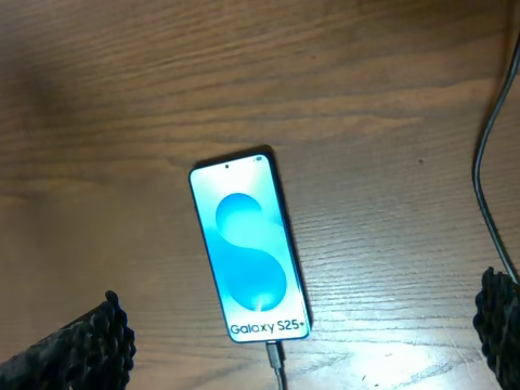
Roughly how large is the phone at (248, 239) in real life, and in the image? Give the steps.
True size ≈ 15.8 cm
Opposite edges: (228, 156), (272, 339)
Size in the image = √((272 − 228)² + (339 − 156)²) = 188 px
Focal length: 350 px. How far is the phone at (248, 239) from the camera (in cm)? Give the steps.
Depth = focal length × true size ÷ size in the image = 350 × 15.8 ÷ 188 = 29.4 cm
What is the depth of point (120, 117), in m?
0.310
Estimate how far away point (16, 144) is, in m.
0.340
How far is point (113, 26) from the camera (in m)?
0.300
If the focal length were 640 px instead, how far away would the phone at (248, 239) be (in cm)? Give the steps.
Depth = focal length × true size ÷ size in the image = 640 × 15.8 ÷ 188 = 53.8 cm
